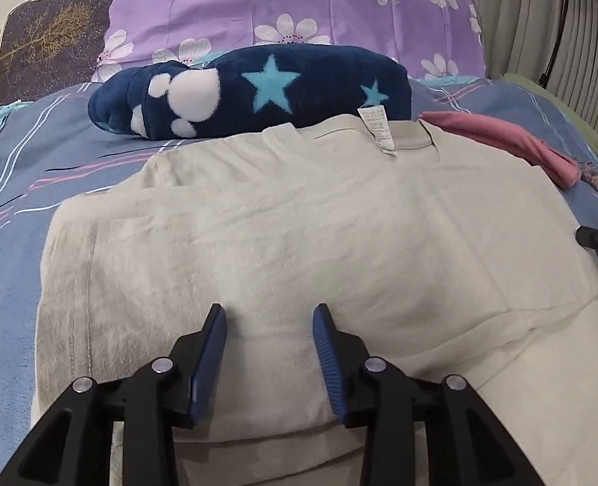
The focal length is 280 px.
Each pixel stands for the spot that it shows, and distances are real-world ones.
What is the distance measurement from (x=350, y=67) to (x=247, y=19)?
2.257 ft

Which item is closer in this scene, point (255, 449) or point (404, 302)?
point (255, 449)

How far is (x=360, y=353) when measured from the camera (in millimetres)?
86

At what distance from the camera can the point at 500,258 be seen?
14.6cm

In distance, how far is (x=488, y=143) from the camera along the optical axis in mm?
326

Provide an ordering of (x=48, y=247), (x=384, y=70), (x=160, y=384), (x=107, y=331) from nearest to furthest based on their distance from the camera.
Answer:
(x=160, y=384) < (x=107, y=331) < (x=48, y=247) < (x=384, y=70)

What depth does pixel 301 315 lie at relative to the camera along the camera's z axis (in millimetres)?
113

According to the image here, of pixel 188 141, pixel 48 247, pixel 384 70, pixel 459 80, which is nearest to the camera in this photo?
pixel 48 247

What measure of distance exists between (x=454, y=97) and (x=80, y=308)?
0.819 meters

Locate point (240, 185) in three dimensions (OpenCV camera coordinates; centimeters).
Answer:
(-3.6, -3.5, 16.8)

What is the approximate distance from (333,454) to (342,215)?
0.118 m

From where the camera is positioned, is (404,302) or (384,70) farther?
(384,70)

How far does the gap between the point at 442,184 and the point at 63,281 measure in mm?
251

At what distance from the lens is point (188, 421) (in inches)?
2.31

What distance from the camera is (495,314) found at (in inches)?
4.70

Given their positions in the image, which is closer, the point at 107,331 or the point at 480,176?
the point at 107,331

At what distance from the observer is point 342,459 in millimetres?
75

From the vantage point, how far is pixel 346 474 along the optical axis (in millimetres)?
71

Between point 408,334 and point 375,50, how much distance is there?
3.093 feet

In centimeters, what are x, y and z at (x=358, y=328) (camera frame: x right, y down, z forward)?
(2.5, 3.5, 11.1)

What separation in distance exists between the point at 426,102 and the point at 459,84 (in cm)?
21.0

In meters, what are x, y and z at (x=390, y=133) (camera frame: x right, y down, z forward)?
(0.082, -0.095, 0.223)

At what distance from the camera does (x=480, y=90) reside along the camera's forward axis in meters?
0.553
